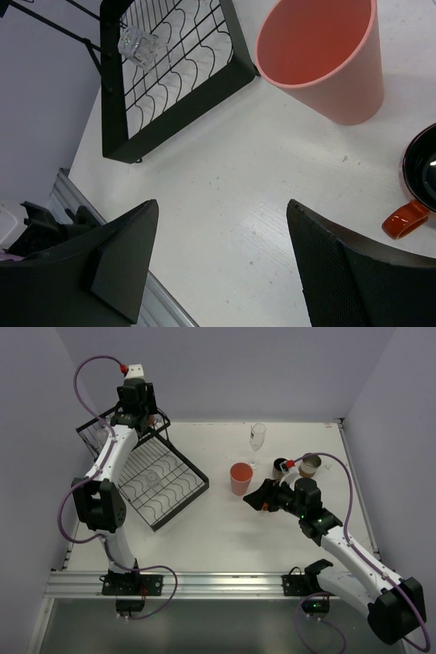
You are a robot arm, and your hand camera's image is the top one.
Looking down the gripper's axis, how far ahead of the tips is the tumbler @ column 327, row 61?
6.5 in
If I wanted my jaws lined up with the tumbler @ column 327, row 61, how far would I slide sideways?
Right by 4.1 in
